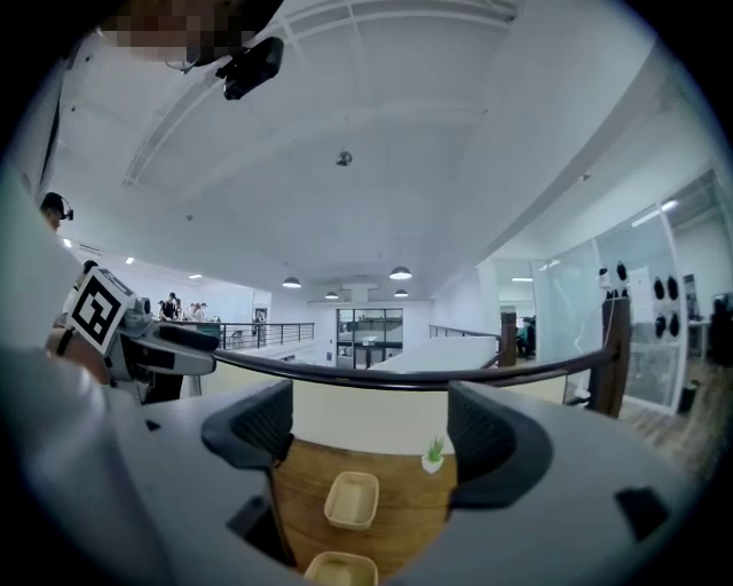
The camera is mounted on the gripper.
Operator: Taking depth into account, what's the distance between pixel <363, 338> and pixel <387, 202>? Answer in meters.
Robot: 5.33 m.
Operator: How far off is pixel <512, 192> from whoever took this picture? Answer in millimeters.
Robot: 1207 mm.
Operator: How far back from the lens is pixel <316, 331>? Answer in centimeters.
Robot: 711 cm.
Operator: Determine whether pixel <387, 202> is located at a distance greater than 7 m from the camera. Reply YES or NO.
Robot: NO.
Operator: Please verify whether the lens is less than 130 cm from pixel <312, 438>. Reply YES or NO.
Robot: YES.
